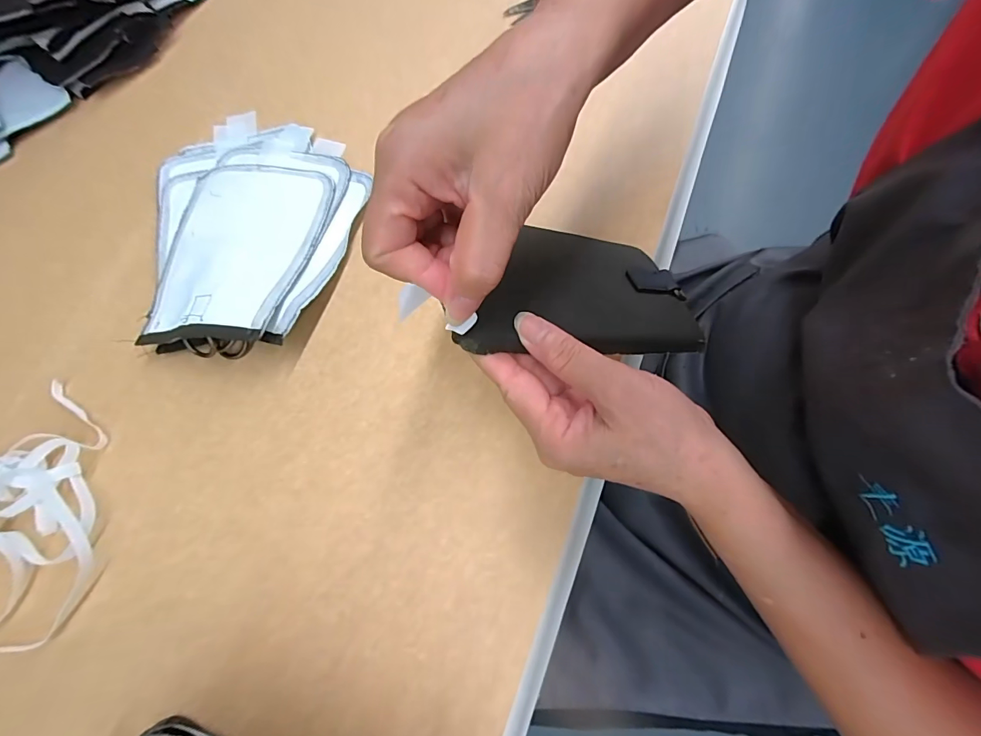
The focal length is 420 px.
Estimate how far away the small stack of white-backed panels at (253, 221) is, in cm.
37.3
